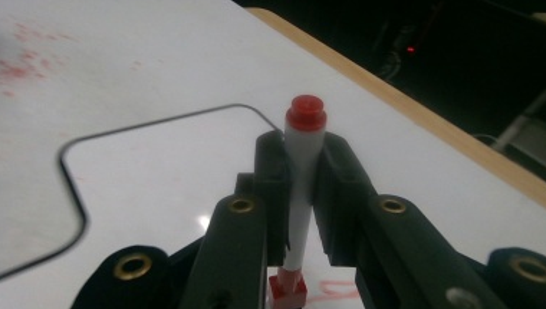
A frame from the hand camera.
Prompt: Not the pixel distance, the real one: how far is the spot at pixel 134,180 from the red-capped white marker at 302,186? (in cm) Reply in plain English.
Response: Close to 14.2 centimeters.

Prompt: Estimate the true distance between the spot at pixel 318,79 and the spot at pixel 183,157. (in cm) Reply in plain English.
Response: 21.6 centimeters or so.

Prompt: How far from the spot at pixel 404,157 is the spot at pixel 292,2? (in cm) Reply in plain English.
Response: They're about 116.7 centimeters apart.

Prompt: Along the viewing direction, how far away is the red-capped white marker at 302,186? (in cm) Reply in plain English.
Response: Estimated at 9.5 centimeters.

